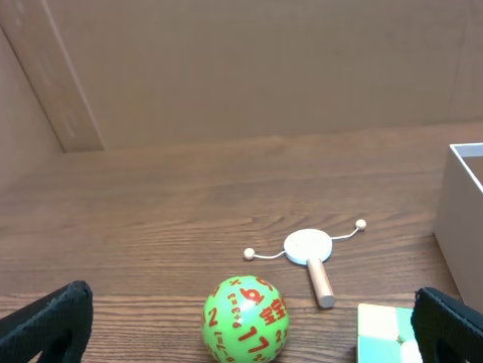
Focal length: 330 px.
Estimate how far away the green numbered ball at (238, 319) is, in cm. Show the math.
Real size: about 6.1 cm
Endpoints: (202, 319), (289, 319)
Apparent size = 289 - 202 = 87 px
Depth = focal length * real size / apparent size = 330 * 6.1 / 87 = 23.1 cm
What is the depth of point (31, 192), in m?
0.558
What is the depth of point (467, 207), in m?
0.260
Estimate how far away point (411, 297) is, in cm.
28.2
